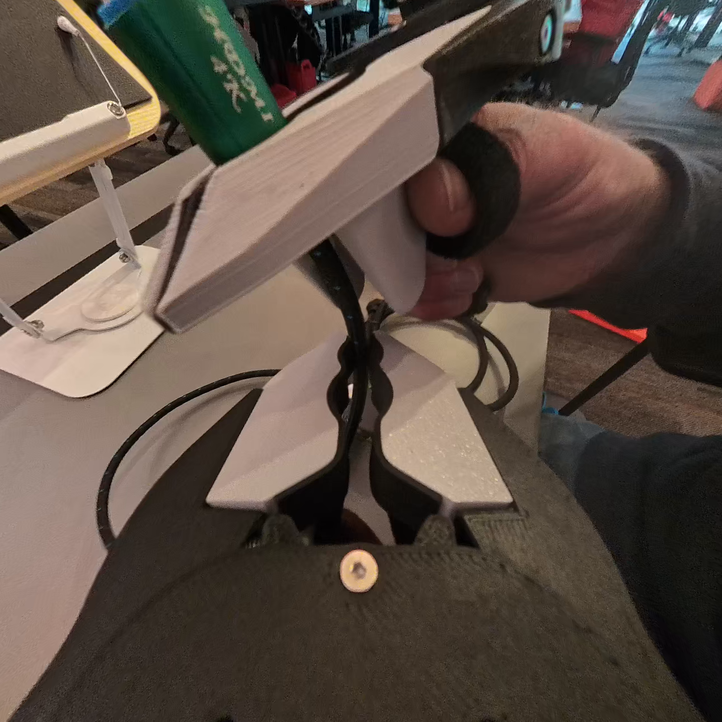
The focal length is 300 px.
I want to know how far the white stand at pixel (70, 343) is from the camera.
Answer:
Looks like 339 millimetres.
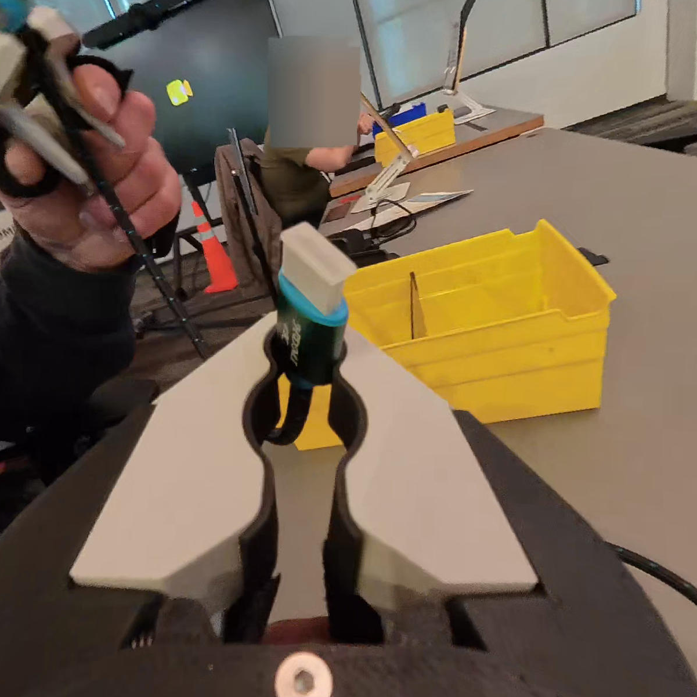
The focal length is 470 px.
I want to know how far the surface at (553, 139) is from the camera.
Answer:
Looks like 1427 millimetres.
